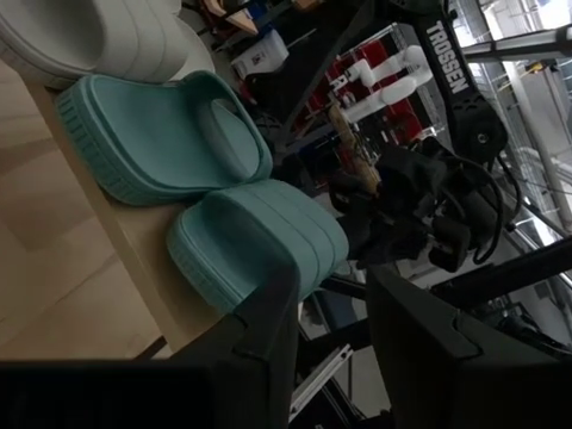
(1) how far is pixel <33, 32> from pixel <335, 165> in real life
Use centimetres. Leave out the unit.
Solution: 289.9
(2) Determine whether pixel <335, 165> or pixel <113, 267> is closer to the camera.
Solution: pixel <113, 267>
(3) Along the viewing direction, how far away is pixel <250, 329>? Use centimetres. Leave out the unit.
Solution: 6.8
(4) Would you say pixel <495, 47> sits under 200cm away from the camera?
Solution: Nope.
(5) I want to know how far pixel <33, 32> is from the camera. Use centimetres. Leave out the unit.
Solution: 20.5
